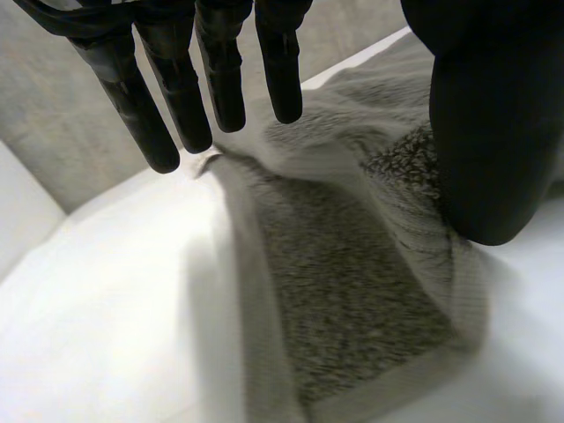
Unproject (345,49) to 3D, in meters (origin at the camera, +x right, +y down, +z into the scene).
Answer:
(0.114, -0.297, 0.621)

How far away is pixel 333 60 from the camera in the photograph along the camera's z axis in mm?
622

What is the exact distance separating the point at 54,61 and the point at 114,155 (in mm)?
157

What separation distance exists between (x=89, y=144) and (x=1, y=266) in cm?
24.0

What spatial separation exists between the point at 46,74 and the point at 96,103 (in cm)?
7.5

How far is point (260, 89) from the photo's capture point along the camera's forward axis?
23.83 inches

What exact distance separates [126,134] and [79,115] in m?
0.07

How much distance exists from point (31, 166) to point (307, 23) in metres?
0.51

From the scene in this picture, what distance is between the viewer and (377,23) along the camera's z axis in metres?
0.62

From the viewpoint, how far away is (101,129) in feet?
1.84

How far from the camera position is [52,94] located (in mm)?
527

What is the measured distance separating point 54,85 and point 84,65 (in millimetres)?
54

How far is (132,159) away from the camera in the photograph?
59.0cm

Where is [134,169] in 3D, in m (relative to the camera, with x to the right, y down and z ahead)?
(-0.256, -0.077, 0.594)

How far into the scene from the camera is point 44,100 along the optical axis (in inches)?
20.74

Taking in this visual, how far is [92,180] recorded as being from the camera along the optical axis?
22.98 inches

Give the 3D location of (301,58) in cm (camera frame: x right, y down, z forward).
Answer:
(3.3, -27.4, 60.6)

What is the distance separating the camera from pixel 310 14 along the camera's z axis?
584 millimetres
